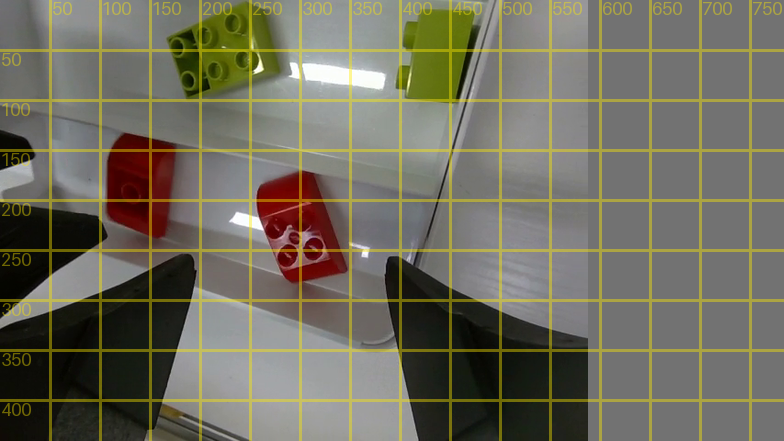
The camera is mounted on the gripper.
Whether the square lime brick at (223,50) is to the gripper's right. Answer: No.
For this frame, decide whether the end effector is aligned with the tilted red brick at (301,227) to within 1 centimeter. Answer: No.
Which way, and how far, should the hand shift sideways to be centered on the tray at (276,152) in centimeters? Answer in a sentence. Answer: The TCP must translate sideways to align with the tray at (276,152), by 0.8 centimeters to the left.
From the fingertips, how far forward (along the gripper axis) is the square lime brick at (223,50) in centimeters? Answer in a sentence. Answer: The remaining forward travel before the fingers are even with the square lime brick at (223,50) is 8.9 centimeters.
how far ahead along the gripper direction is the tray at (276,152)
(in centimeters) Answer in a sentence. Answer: The gripper's remaining advance to be level with the tray at (276,152) is 7.2 centimeters.
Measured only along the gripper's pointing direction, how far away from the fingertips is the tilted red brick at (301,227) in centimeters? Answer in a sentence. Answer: Moving straight along its axis, the tool tip reaches the level of the tilted red brick at (301,227) after 3.6 centimeters.
